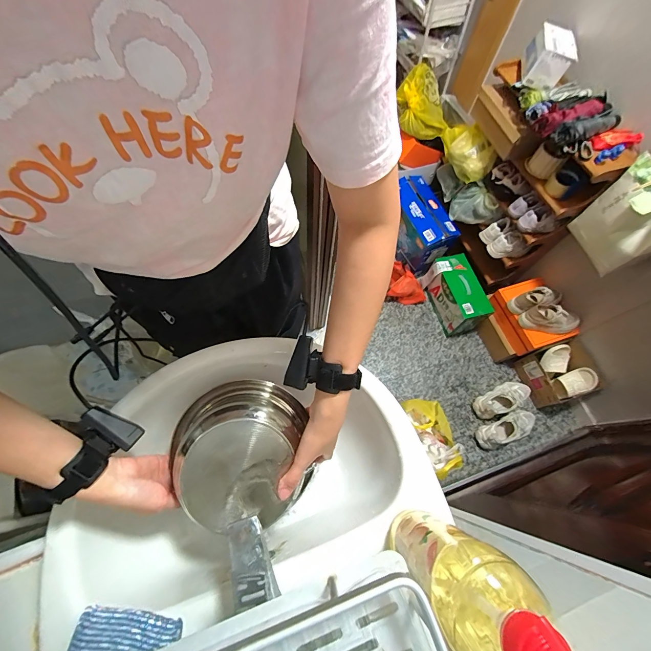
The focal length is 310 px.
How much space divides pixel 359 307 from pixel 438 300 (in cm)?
135.9

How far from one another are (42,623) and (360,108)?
0.635 meters

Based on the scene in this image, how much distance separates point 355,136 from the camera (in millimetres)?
238

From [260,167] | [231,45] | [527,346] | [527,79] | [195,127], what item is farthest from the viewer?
[527,346]

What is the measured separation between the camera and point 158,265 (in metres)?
0.365

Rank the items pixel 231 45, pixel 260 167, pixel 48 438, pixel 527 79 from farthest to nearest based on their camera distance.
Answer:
pixel 527 79, pixel 48 438, pixel 260 167, pixel 231 45

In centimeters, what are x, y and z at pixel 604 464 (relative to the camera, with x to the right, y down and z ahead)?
(107.8, 53.7, 118.7)

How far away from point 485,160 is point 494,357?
90.9cm

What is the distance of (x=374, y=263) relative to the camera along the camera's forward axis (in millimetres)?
319

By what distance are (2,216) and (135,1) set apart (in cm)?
16.8

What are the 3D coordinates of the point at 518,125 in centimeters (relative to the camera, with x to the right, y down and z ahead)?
(70.3, -72.7, 111.9)

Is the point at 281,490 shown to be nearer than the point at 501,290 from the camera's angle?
Yes

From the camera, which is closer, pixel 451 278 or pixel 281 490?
pixel 281 490

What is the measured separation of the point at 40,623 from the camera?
360 mm

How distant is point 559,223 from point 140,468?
153.8 centimetres

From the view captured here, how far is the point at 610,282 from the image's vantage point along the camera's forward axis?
3.588 feet

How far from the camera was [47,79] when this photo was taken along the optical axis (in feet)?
0.560

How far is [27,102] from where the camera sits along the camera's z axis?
0.174 m

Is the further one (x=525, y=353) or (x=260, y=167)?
(x=525, y=353)

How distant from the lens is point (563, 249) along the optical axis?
1.228 m

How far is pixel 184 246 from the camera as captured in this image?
340 mm

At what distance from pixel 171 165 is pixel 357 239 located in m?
0.174

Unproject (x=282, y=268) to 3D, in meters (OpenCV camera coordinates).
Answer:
(-0.083, -0.109, 0.593)
